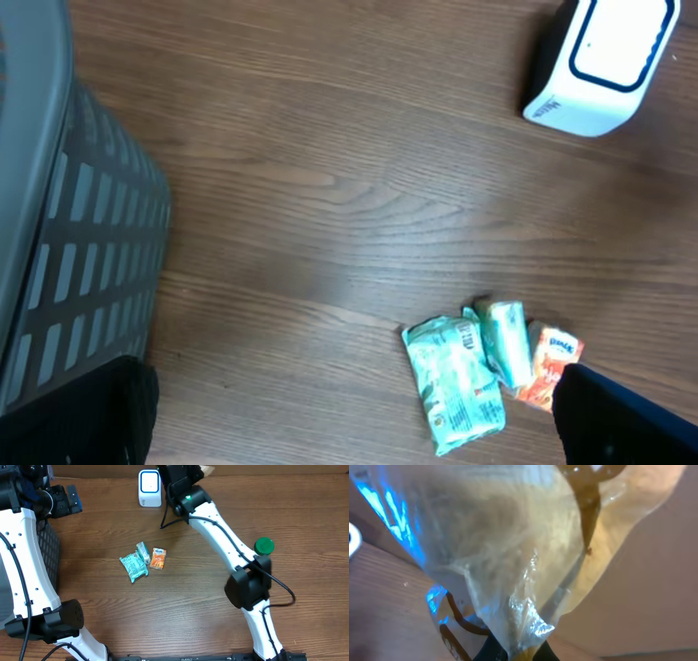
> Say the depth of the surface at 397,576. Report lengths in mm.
293
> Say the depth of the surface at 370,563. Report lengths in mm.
274
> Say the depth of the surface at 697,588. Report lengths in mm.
322
